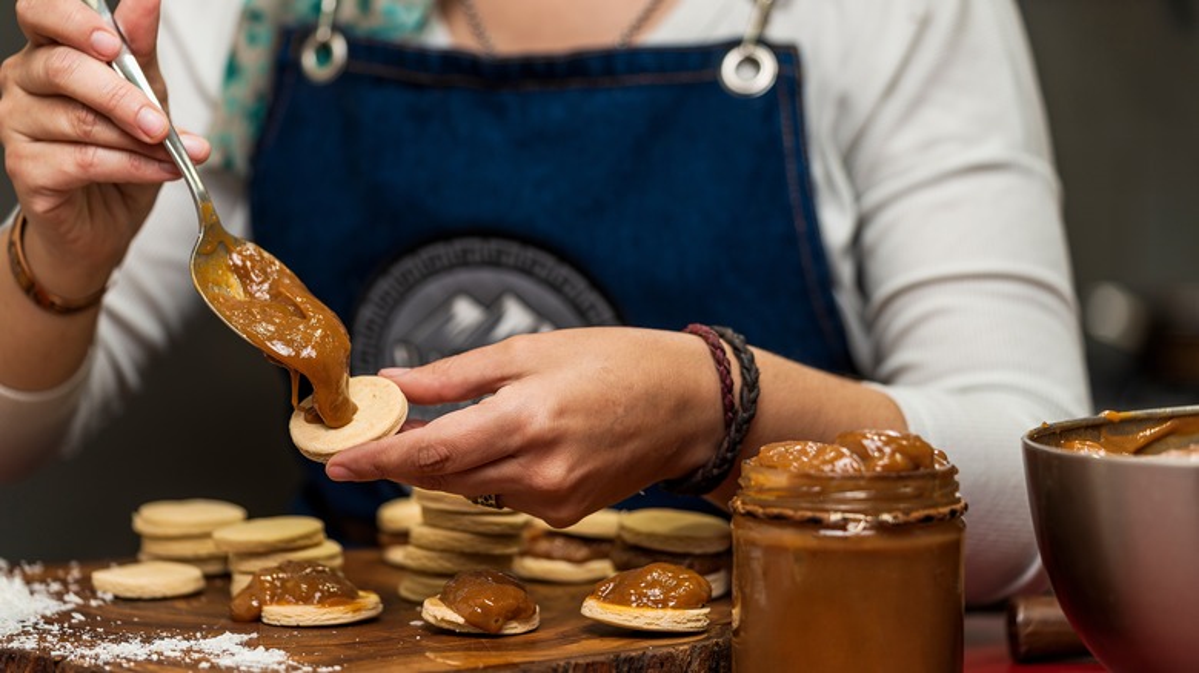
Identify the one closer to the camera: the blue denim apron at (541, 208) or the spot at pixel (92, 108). The spot at pixel (92, 108).
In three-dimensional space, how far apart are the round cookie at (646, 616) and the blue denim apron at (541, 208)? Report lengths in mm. 347 mm.
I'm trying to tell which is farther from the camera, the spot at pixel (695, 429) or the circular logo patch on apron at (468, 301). The circular logo patch on apron at (468, 301).
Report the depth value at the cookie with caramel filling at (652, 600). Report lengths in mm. 814 mm.
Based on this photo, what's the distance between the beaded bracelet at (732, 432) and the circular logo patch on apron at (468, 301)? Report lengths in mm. 282 mm.
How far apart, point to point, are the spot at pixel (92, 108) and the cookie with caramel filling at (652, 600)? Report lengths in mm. 317 mm.
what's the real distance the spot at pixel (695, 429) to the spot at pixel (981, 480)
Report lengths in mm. 186 mm.
